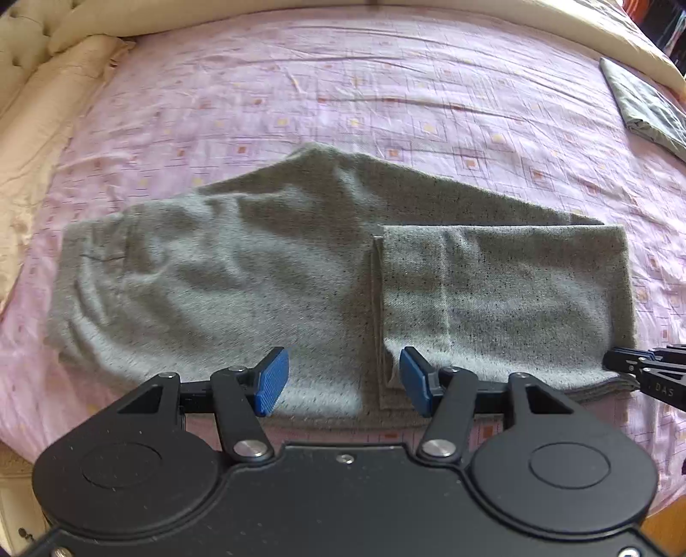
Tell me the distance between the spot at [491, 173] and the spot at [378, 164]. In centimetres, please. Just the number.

12.5

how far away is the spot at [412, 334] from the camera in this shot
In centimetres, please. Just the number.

23.3

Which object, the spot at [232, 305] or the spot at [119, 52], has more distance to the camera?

spot at [119, 52]

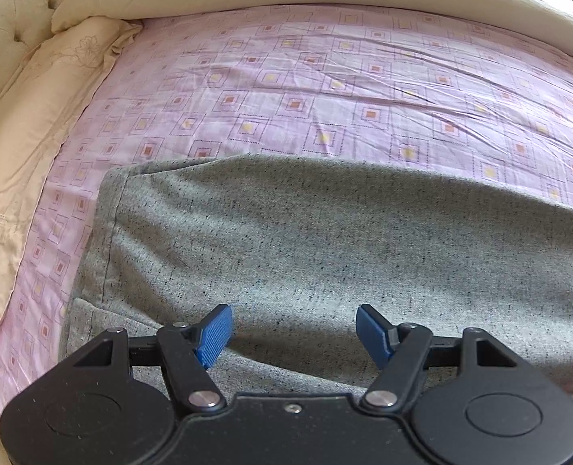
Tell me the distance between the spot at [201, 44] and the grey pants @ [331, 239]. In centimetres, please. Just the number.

40.2

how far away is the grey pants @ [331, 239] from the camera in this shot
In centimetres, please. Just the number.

23.5

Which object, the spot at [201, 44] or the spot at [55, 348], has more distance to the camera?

spot at [201, 44]

